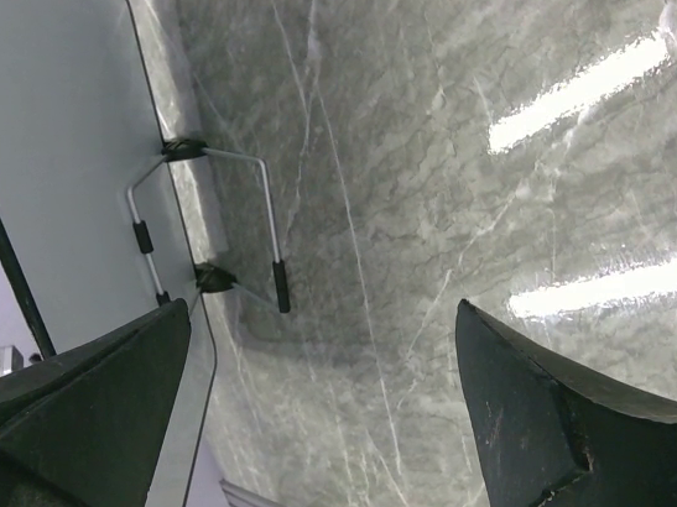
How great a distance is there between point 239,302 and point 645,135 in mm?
448

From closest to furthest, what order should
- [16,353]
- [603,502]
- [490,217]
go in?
1. [603,502]
2. [490,217]
3. [16,353]

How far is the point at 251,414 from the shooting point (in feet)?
2.180

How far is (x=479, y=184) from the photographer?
25.8 cm

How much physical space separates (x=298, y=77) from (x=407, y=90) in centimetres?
9.8

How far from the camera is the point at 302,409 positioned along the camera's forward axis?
534mm

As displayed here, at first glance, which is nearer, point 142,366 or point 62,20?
point 142,366

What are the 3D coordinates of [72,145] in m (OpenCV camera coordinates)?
(-0.167, -0.068, 0.302)

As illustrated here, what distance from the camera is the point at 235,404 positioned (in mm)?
704

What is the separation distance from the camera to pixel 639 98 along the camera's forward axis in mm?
188

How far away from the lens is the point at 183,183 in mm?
558

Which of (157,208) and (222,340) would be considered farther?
(222,340)

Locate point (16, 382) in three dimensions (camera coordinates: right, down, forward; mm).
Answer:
(-57, 23, 85)

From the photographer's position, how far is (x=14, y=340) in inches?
32.70

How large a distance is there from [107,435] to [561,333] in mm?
224

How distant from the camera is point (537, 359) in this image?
9.7 centimetres

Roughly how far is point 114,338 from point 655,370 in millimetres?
229

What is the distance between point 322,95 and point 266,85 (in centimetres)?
6.5

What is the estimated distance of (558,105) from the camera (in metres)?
0.212

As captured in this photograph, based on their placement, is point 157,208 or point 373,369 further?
point 157,208

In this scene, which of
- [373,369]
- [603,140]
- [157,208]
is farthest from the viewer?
[157,208]

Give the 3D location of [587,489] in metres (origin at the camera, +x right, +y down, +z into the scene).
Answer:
(0.036, 0.034, 0.069)

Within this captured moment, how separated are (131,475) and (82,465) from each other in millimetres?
24
